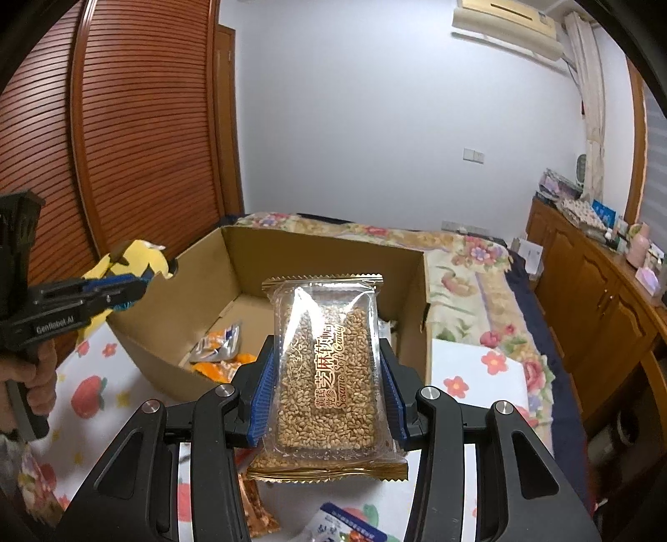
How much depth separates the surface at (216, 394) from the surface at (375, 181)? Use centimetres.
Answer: 182.5cm
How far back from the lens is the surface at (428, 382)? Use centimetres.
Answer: 15.2cm
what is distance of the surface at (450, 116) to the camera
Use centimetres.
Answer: 144.0cm
